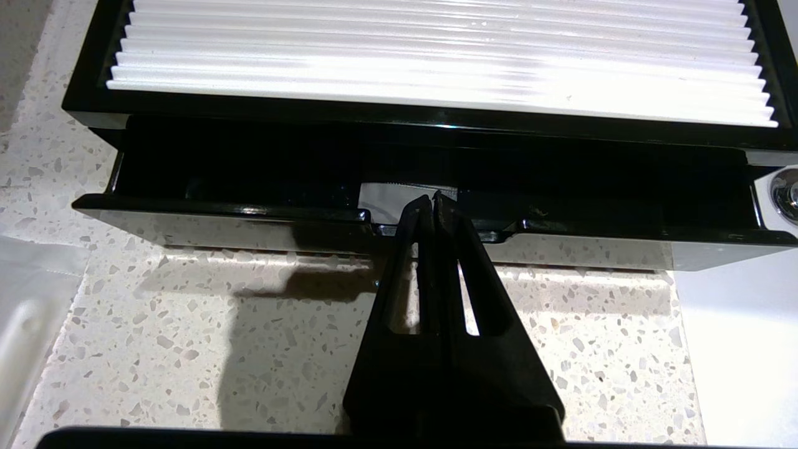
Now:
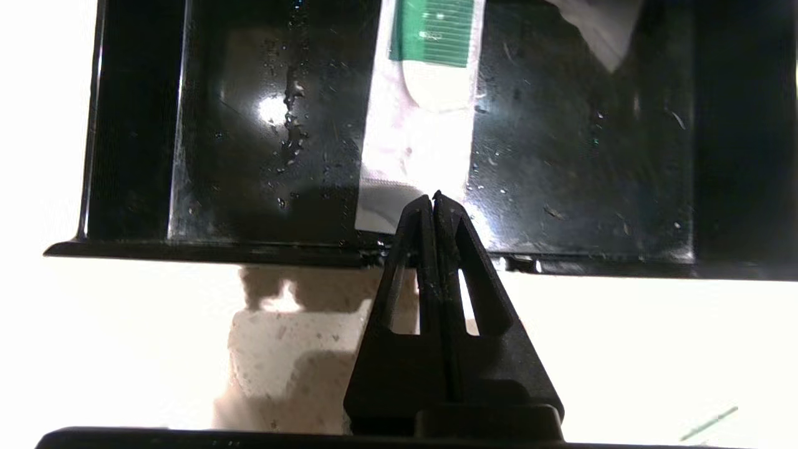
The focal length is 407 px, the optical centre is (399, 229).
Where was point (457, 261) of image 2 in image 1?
on the gripper
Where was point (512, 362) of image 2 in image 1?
on the gripper
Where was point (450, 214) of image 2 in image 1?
on the gripper
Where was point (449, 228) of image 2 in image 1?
on the gripper
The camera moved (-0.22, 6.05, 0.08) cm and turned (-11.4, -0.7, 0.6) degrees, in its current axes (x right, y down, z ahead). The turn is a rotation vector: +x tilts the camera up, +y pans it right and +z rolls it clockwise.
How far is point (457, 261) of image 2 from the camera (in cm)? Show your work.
Same point in image 1: it moves with the camera, so can't triangulate
Depth: about 10.4 cm
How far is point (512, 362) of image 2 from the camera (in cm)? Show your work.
Same point in image 1: it moves with the camera, so can't triangulate
Depth: about 7.5 cm
